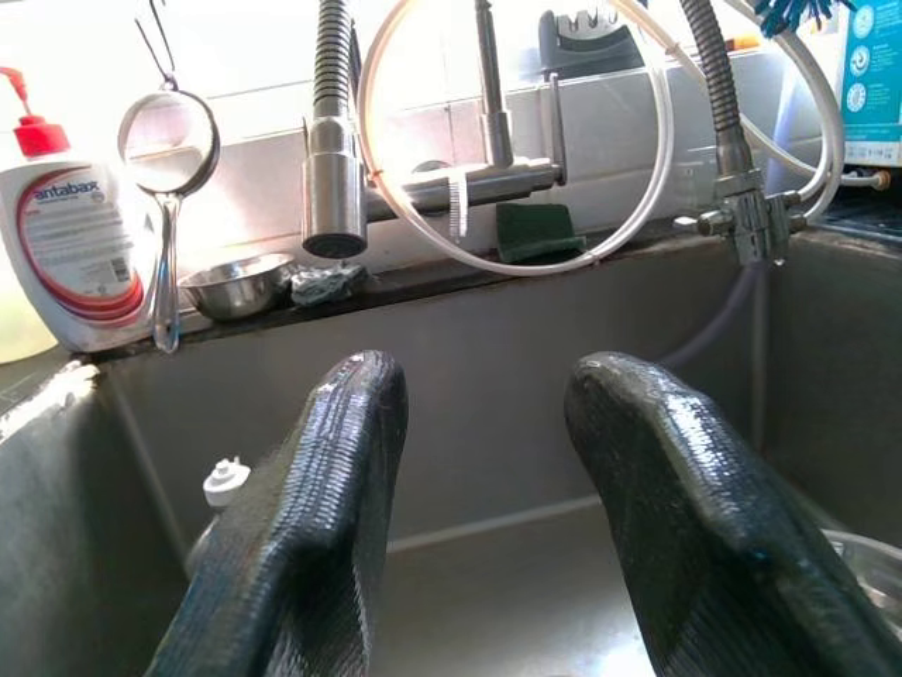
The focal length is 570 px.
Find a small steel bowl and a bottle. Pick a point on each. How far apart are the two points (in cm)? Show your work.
Small steel bowl: pixel (236, 289), depth ≈ 41.7 cm
Bottle: pixel (76, 226), depth ≈ 39.7 cm
Offset across the image ≈ 11.3 cm
Depth offset = 41.7 - 39.7 = 2.0 cm
Straight-line distance = √(offset across the image² + depth offset²) = √(11.3² + 2.0²) = 11.5 cm
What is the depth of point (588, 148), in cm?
48.9
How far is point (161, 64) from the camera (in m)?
0.435
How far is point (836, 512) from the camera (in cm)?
43.6
